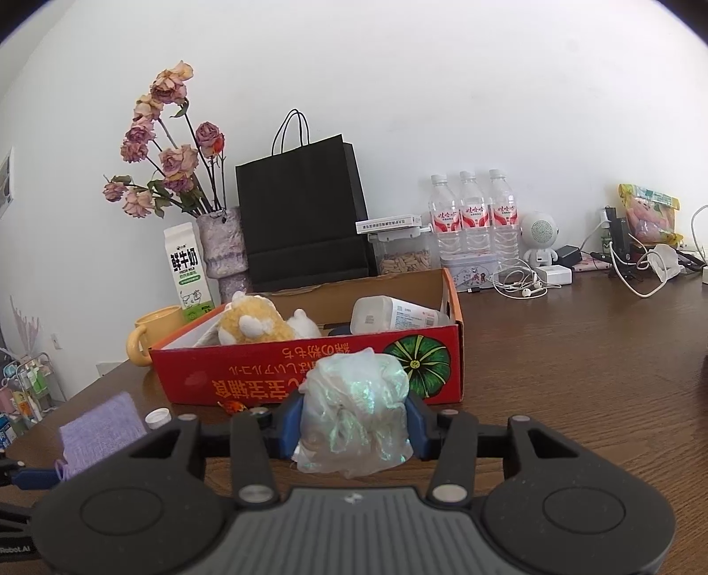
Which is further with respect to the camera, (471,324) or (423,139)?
(423,139)

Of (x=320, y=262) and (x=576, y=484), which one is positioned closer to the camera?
(x=576, y=484)

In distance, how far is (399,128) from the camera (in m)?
0.622

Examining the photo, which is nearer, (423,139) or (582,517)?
(582,517)

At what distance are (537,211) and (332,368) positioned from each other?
2.136ft

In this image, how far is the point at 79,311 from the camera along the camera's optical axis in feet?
3.319

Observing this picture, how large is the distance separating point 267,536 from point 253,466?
0.022 metres

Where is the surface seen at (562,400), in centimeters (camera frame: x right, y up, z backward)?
(17.1, -6.6, -22.6)

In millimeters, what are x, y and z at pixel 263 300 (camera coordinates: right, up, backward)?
(-87, 18, -306)

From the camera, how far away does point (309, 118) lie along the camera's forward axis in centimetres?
64.9

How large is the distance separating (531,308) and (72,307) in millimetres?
1568

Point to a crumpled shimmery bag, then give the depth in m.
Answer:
[354,416], 0.122 m

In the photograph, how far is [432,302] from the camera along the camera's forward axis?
45.9cm

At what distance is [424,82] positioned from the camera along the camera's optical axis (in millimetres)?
575

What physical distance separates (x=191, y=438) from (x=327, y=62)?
81.8 centimetres

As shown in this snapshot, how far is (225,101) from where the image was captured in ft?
2.180

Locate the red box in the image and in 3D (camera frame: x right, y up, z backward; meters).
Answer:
(266,376), at (-0.079, -0.051, -0.286)

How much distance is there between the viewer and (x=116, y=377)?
1.483 feet

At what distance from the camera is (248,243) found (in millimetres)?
658

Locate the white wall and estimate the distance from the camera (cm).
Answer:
(443, 111), 58.9 cm

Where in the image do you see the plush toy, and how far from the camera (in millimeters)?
(252,325), 279 millimeters
